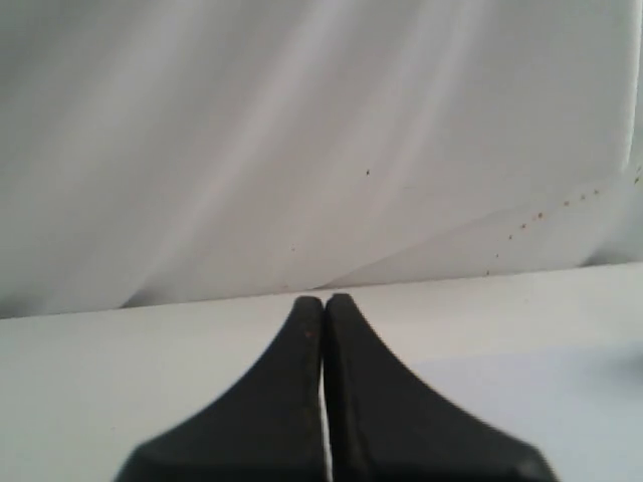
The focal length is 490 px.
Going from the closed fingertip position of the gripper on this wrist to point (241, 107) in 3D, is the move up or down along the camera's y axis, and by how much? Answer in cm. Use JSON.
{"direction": "up", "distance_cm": 18.0}

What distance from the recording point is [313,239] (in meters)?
0.755

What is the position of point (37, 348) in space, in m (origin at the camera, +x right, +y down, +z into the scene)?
(-0.383, 0.177, 0.678)

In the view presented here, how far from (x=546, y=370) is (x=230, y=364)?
36.9 centimetres

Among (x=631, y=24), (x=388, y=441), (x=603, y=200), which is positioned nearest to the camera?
(x=388, y=441)

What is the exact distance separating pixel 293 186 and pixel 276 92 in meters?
0.135

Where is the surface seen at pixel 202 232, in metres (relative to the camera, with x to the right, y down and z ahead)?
(-0.175, 0.020, 0.737)

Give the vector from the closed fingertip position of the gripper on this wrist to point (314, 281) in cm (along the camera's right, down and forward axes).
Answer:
(-0.9, 6.9, 66.9)

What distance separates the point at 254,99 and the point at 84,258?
34.9cm

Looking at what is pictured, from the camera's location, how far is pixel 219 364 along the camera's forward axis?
615mm

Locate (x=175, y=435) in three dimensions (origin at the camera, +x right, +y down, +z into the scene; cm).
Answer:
(-1.7, 2.6, 6.0)

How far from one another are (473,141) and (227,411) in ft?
2.262

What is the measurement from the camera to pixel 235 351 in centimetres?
63.6

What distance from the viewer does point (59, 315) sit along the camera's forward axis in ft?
2.496

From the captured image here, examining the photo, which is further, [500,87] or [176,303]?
[176,303]

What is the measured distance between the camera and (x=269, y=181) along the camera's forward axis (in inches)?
27.87

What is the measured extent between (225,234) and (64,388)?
0.925ft

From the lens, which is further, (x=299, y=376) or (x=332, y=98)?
(x=332, y=98)

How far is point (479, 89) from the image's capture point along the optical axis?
2.203 ft

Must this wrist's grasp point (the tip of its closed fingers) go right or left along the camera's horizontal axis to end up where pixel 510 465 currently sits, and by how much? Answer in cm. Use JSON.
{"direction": "right", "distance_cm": 1.8}

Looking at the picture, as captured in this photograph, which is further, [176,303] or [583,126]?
[176,303]

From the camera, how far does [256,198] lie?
2.356 feet

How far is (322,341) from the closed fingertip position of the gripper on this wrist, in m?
0.025

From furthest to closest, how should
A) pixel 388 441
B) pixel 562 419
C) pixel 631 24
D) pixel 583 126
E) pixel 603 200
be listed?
pixel 603 200
pixel 583 126
pixel 631 24
pixel 562 419
pixel 388 441

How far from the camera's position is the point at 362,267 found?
2.570ft

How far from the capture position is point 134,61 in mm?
625

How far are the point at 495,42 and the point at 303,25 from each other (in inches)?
9.82
